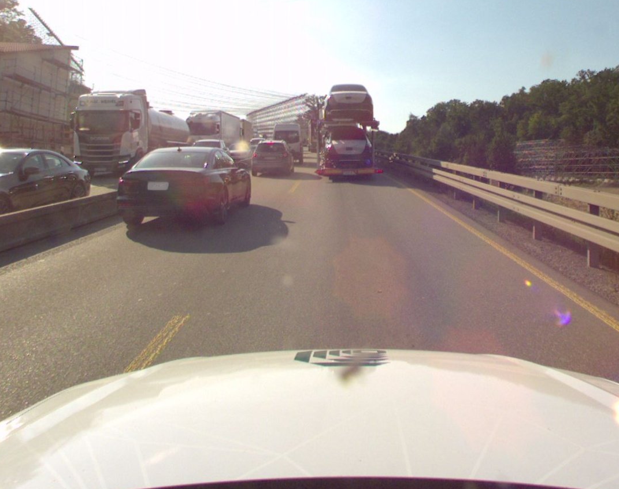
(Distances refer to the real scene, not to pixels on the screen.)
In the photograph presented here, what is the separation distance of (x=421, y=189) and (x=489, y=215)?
213 inches

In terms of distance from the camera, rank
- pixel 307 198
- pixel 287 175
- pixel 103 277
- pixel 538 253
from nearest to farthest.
pixel 103 277 < pixel 538 253 < pixel 307 198 < pixel 287 175

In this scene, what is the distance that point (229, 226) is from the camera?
1036 cm

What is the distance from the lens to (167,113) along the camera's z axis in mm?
33112

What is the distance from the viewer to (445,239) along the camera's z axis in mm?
8766

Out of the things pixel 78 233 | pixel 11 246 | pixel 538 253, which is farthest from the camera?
pixel 78 233

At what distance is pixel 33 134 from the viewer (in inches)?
1426

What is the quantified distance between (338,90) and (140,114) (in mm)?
9745

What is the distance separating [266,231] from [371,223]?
1.99m

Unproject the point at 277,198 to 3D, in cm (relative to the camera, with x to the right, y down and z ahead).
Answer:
(-85, -124, 1520)

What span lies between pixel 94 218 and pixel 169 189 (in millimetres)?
2432

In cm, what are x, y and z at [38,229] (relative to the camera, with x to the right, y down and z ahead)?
(-430, -28, 926)

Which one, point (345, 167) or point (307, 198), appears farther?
point (345, 167)

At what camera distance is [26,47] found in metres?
38.7

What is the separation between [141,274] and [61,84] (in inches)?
1579

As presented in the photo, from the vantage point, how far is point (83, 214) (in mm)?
10803

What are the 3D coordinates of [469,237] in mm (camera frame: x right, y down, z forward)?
(2492, -118, 8743)

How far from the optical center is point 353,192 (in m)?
16.7

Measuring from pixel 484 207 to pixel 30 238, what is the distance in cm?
955

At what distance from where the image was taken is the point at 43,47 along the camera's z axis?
38.5 m

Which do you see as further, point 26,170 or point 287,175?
point 287,175

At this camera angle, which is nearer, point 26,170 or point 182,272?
point 182,272

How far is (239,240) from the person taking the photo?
8898 millimetres
